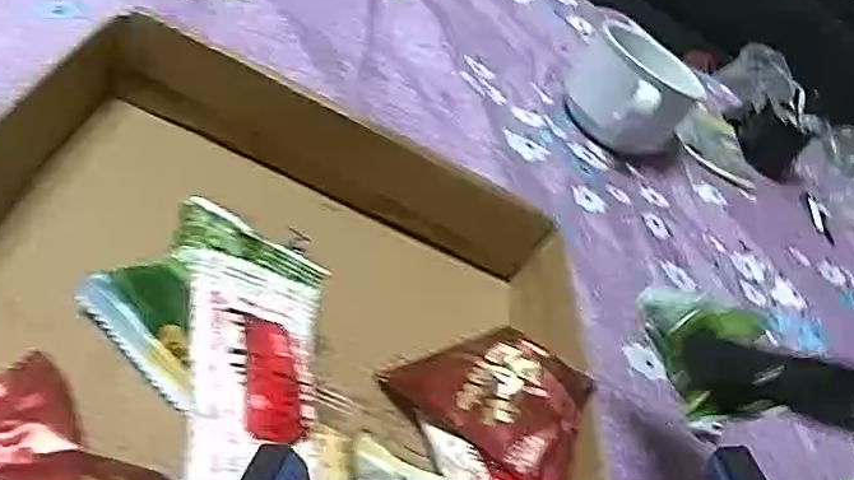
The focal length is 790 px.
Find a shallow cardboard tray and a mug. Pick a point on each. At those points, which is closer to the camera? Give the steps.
Shallow cardboard tray: pixel (147, 120), depth ≈ 28.5 cm
Mug: pixel (629, 91), depth ≈ 48.7 cm
Compare the depths: 28.5 < 48.7
Closer: shallow cardboard tray
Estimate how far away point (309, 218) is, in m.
0.300
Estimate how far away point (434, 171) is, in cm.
31.5
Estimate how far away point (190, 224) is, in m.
0.222
